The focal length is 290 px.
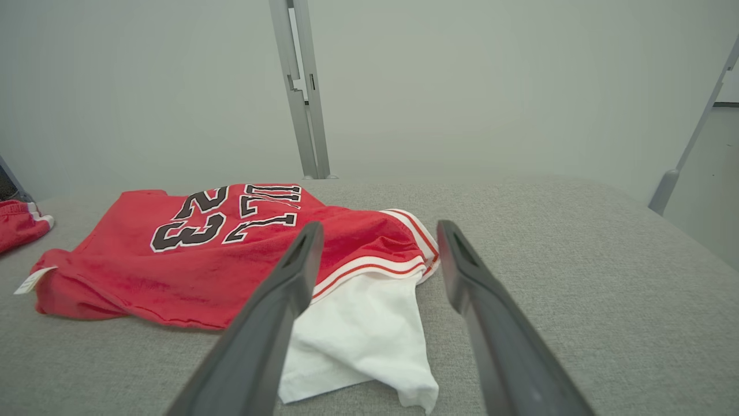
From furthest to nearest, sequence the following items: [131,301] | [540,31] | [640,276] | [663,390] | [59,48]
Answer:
1. [59,48]
2. [540,31]
3. [640,276]
4. [131,301]
5. [663,390]

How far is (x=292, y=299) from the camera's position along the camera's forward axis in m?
0.08

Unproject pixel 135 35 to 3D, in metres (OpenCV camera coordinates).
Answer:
(-0.547, -0.402, 0.643)

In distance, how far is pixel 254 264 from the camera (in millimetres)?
231

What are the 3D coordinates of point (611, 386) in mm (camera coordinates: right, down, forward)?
(166, 123, 186)

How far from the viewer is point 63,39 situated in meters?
0.65

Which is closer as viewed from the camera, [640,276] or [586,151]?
[640,276]

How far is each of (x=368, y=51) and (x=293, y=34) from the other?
176 millimetres

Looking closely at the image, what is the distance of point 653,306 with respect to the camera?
234mm

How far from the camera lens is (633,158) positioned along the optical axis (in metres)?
0.74

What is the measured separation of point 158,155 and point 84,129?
0.701ft

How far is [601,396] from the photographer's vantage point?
181mm

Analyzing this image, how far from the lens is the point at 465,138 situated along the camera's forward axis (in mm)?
731

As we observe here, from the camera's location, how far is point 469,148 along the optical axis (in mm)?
745

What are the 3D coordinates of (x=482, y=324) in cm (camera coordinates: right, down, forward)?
(2.8, 2.9, 6.8)

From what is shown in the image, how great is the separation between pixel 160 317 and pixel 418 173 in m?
0.67

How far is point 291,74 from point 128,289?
583 mm

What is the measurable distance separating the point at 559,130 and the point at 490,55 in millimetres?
268

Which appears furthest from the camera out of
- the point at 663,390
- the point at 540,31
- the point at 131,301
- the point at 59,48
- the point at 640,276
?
the point at 59,48

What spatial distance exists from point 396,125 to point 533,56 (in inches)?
13.48

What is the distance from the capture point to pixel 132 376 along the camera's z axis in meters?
0.20

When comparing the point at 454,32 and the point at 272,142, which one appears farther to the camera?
the point at 272,142

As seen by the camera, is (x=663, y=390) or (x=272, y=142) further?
(x=272, y=142)
